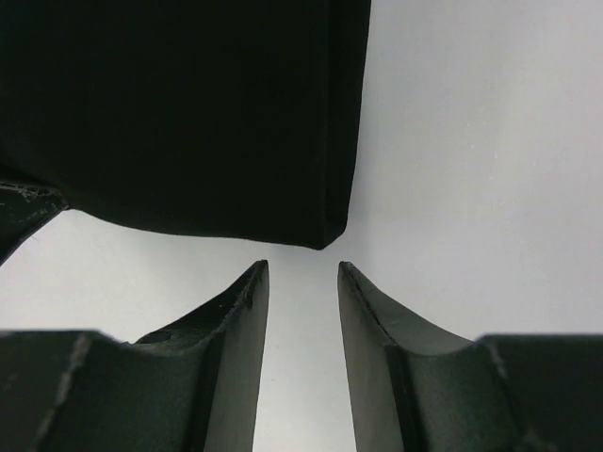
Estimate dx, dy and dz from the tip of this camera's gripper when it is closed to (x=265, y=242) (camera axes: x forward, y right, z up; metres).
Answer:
(0.035, -0.019, 0.010)

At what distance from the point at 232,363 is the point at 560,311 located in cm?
16.4

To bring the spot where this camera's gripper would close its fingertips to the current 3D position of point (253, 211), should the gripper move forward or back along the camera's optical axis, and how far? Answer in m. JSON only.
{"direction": "forward", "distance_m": 0.023}

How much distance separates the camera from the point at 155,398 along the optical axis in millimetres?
48

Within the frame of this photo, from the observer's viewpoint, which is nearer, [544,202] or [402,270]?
[544,202]

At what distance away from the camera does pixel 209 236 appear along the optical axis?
0.187m

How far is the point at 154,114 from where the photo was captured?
0.159 metres

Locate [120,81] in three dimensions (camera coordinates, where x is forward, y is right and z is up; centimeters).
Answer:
(15.5, -7.9, 6.3)

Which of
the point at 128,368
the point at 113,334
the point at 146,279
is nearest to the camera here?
the point at 128,368

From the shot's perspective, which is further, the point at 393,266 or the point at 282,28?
the point at 393,266

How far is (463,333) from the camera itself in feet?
0.612

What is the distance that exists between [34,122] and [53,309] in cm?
13.7

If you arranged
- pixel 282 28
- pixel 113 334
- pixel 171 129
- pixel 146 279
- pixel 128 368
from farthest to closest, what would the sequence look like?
pixel 113 334 > pixel 146 279 > pixel 171 129 > pixel 282 28 > pixel 128 368

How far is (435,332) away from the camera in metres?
0.079

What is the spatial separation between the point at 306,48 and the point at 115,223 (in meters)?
0.133

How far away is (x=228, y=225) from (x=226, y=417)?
4.49 inches

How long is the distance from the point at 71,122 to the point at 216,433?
157mm

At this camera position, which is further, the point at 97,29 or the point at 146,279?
the point at 146,279

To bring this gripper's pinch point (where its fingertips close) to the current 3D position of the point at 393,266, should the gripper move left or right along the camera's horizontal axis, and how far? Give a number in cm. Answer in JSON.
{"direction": "right", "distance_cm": 4.4}

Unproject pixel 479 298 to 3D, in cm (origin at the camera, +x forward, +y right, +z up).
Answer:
(17.7, 8.4, -3.4)

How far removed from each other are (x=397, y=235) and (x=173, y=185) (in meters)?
0.107

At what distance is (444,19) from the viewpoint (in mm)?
134

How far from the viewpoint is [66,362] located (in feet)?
0.107

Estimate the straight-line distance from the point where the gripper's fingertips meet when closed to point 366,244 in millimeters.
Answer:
43

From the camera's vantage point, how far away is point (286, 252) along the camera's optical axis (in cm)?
18.9

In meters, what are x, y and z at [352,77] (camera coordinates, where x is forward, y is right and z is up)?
(0.145, 0.018, 0.059)

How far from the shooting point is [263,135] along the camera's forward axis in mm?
156
